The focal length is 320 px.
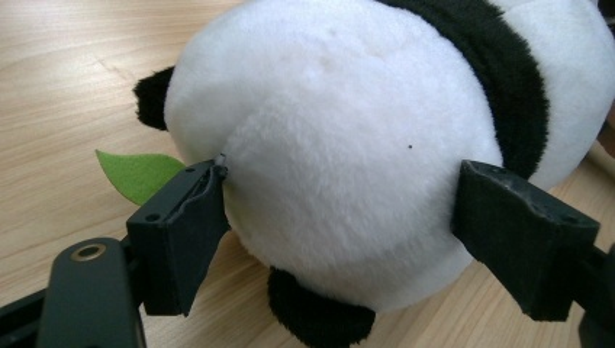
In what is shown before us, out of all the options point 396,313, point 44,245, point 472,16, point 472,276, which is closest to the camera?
point 472,16

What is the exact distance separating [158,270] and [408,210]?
0.069 m

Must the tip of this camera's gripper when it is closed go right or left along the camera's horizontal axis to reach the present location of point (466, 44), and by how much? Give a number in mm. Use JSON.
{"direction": "right", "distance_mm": 48}

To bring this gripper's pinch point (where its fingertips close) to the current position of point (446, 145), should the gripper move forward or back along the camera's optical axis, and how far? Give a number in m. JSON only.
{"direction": "back", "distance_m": 0.026}

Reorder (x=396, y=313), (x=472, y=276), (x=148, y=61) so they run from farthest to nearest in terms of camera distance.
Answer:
(x=148, y=61), (x=472, y=276), (x=396, y=313)

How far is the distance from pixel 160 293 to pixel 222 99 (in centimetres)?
6.0

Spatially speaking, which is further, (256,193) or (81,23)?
(81,23)

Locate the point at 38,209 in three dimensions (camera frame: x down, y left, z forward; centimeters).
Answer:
(1.6, 12.4, 14.4)

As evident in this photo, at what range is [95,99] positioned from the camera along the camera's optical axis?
7.57 inches

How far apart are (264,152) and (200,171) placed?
0.067 ft

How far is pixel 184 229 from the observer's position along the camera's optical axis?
0.072m

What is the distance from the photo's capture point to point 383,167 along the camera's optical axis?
0.301 ft

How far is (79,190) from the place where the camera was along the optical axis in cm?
15.4

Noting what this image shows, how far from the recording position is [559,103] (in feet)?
0.412

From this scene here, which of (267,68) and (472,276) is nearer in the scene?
(267,68)

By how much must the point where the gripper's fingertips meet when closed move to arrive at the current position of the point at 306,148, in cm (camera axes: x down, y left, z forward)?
(-1.0, 1.0, -1.7)

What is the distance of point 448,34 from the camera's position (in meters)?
0.113

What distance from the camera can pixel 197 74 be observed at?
9.4 cm

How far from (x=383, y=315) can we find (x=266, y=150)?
0.113 meters

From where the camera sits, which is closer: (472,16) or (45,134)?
(472,16)

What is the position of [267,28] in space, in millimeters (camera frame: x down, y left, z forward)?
(-47, 13, 102)

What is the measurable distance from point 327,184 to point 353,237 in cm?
1.8

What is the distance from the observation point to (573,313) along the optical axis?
0.193 m

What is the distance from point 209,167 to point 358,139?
0.044 meters

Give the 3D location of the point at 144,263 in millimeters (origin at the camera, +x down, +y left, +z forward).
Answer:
(19, 35, 67)

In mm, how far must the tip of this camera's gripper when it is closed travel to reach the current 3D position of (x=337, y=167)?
20

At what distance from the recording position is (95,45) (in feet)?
0.728
